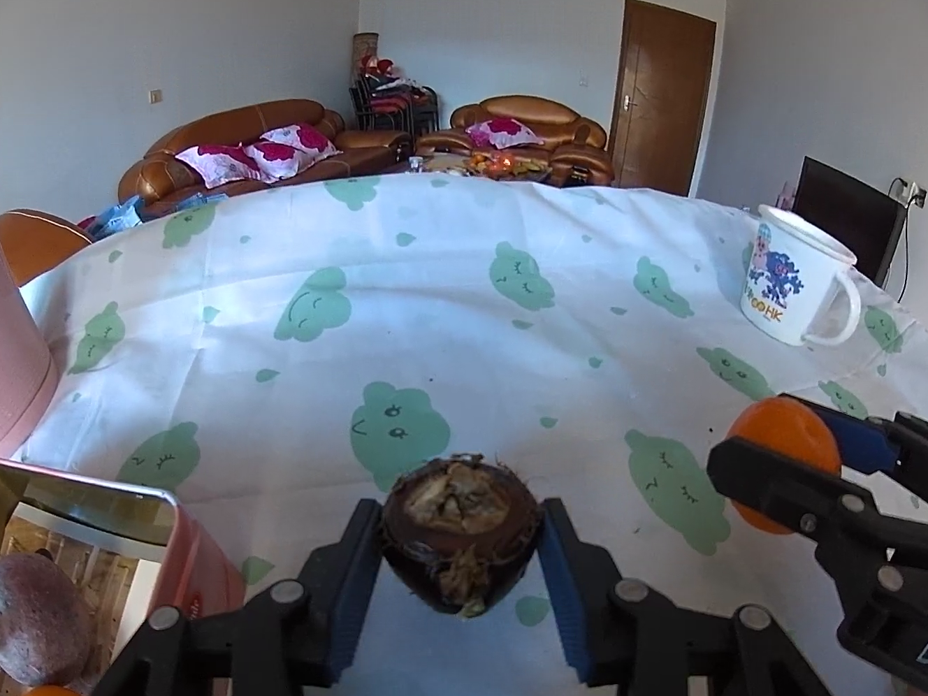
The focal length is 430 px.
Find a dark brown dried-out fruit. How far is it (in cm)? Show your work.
Location: (462, 521)
Edges: (403, 476), (517, 581)
Apparent size = √((517 − 403)² + (581 − 476)²) = 155 px
Physical size ≈ 4.0 cm
Distance = focal length × physical size ÷ apparent size = 430 × 4.0 ÷ 155 = 11.1 cm
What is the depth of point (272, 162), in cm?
201.1
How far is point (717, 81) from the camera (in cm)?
258.0
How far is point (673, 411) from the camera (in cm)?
20.8
